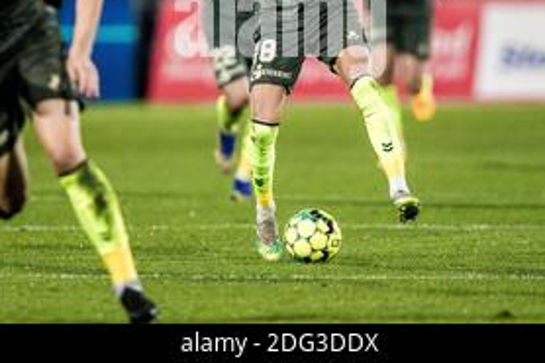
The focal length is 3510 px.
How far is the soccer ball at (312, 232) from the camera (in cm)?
1895.3
